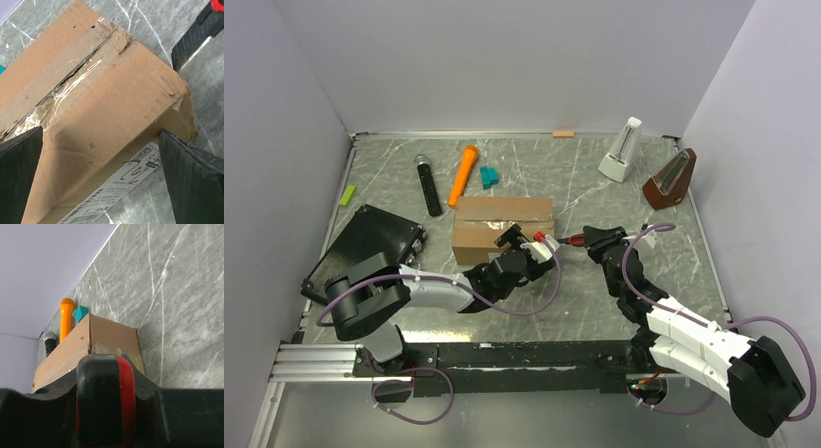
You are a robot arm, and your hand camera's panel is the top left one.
**Question:** Where does the knife at [221, 16] sit, left or right, with respect to the gripper?
(A) left
(B) right
**Answer:** (B) right

**Question:** Figure out the distance from the fingertips to the express box at [99, 102].
(A) 1.6 in
(B) 0.9 in
**Answer:** (B) 0.9 in

**Question:** Tell me whether the jaws would still fall short of the knife at [221, 16] once pushed 0.7 in along their axis.
(A) No
(B) Yes
**Answer:** (B) Yes

